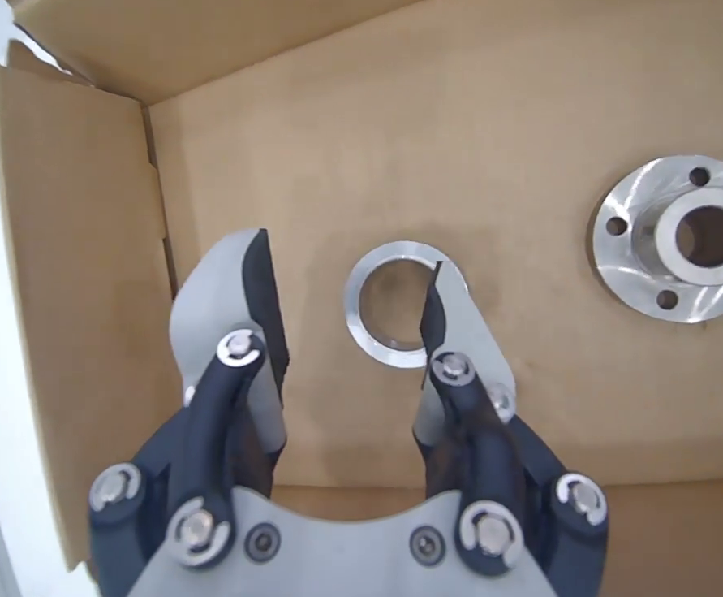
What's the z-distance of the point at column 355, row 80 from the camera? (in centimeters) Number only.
16.2
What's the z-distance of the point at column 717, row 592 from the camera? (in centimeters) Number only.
10.1
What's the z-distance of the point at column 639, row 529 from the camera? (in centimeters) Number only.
12.8
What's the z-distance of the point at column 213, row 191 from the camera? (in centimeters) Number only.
18.6
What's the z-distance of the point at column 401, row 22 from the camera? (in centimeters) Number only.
15.4
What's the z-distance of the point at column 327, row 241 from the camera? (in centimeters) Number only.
17.2
